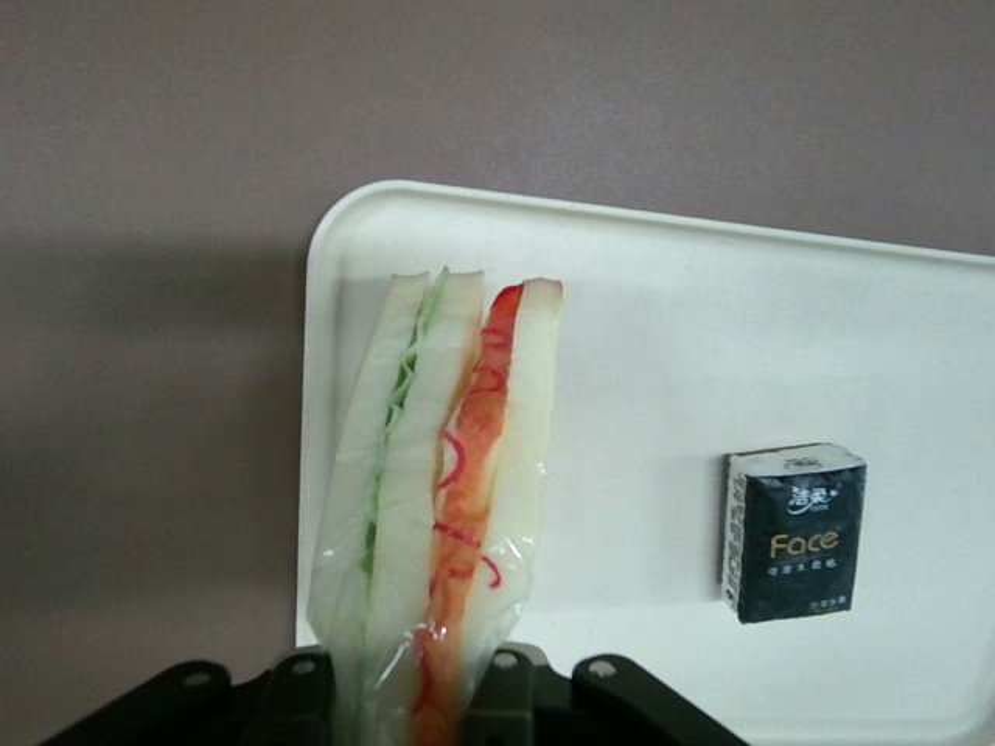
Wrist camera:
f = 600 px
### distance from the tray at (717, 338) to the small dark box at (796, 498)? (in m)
0.073 meters

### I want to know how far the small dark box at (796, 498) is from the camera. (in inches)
9.6 inches

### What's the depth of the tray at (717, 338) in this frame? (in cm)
25.6 centimeters

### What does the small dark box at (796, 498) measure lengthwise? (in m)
0.073 meters

